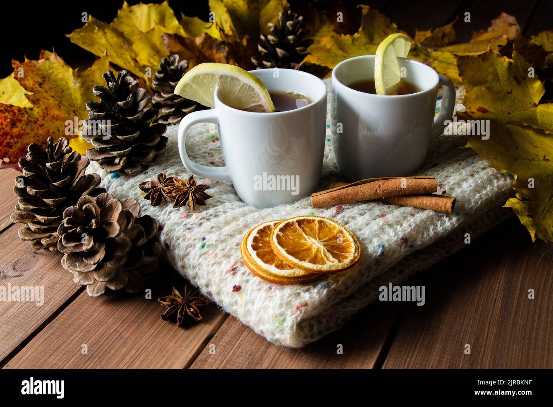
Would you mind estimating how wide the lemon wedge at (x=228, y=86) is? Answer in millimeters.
It measures about 32 mm.
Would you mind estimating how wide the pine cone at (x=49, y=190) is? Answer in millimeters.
It measures about 62 mm.
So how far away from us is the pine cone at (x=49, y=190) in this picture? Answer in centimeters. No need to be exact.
That's 52 cm.
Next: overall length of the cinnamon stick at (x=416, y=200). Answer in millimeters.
Maybe 86 mm.
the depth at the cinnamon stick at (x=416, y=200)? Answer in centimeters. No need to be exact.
About 52 cm.
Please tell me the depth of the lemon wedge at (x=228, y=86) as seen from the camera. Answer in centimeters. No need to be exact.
About 53 cm from the camera.
